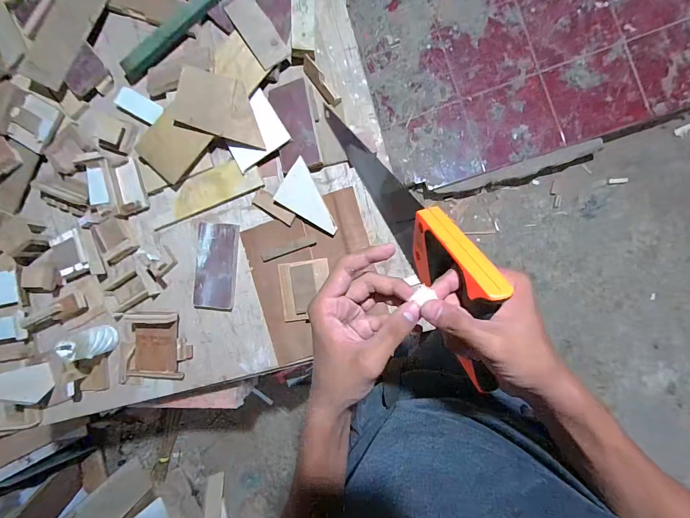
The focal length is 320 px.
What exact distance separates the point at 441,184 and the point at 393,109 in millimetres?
365

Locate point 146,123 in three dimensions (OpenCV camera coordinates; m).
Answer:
(-0.477, -0.324, 0.776)

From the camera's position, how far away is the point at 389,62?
51.72 inches

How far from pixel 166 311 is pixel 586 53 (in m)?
1.66

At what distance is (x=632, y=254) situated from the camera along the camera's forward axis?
1.29m

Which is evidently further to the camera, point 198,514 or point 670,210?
point 198,514

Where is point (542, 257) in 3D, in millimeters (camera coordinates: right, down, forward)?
(816, -6, 1339)

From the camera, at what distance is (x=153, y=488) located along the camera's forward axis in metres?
1.56

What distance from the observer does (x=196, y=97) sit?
28.52 inches

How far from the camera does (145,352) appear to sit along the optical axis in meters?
0.77

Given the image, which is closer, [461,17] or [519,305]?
[519,305]

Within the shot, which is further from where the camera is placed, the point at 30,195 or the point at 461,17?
the point at 461,17

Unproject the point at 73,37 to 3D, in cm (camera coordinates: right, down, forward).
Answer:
(-63.9, -52.1, 76.1)

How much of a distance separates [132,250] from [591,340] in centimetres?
161.3

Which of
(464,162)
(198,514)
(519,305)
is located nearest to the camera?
(519,305)

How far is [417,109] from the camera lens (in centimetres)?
129.8

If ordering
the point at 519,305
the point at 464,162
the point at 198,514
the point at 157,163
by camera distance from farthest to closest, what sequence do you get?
the point at 198,514 > the point at 464,162 > the point at 157,163 > the point at 519,305

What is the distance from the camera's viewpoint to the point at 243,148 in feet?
2.41

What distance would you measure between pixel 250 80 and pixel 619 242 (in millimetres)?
1474

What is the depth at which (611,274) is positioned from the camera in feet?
4.24

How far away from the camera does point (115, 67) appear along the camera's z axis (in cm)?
77.3

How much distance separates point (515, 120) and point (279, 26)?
95.8 centimetres

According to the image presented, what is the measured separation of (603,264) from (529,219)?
333mm
